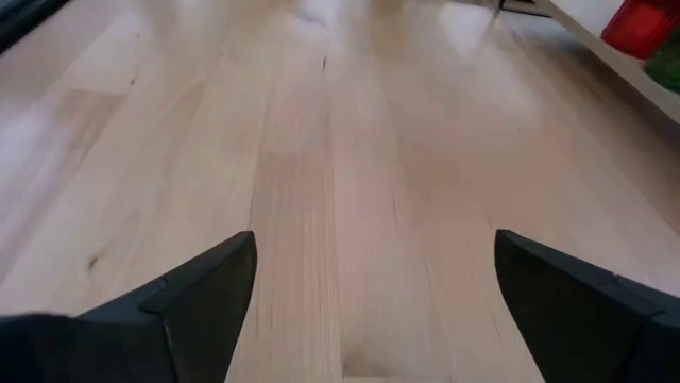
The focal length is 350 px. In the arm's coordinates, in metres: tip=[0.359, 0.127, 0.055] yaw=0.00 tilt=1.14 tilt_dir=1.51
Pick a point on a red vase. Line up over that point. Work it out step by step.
Red vase: pixel (645, 19)
Where the gripper would land: (348, 329)
Error right in the picture: about 0.267 m
Error up in the picture: about 0.269 m
Picture right, in the arm's axes = (cos(yaw), sin(yaw)) = (cos(0.00), sin(0.00)) = (1.000, 0.000)
Picture up, in the arm's axes = (-sin(yaw), cos(yaw)) = (0.000, 1.000)
Move = error right * picture right + error up * picture up = 0.267 * (1.000, 0.000) + 0.269 * (0.000, 1.000) = (0.267, 0.269) m
Goal = tip + move = (0.359, 0.127) + (0.267, 0.269) = (0.626, 0.396) m
Distance to move = sqrt(0.267^2 + 0.269^2) = 0.379 m
Lined up already (within 0.02 m)? 0.379 >= 0.02, so no
